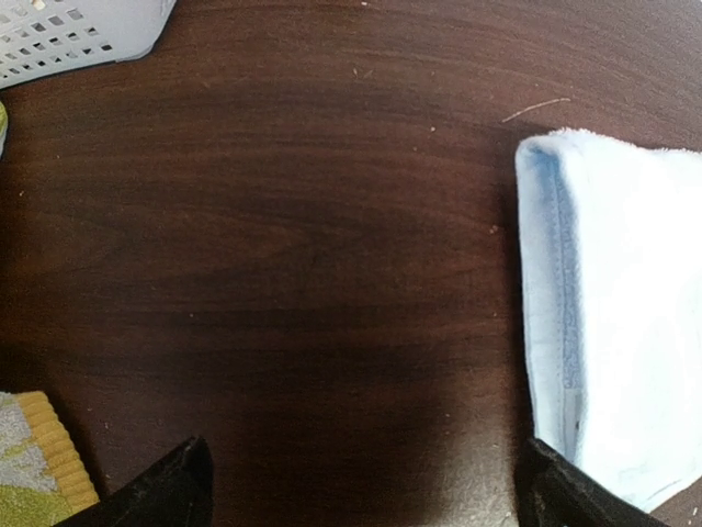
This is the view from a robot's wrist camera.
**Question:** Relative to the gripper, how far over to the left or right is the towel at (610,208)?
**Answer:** right 9.6 cm

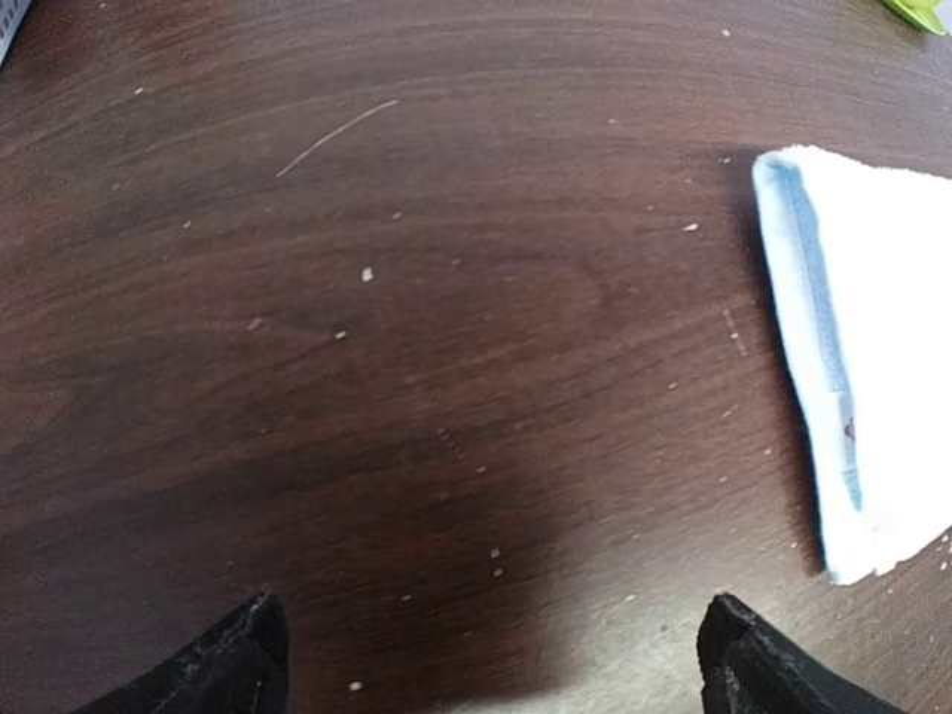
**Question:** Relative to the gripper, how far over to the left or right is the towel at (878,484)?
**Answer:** right 14.7 cm

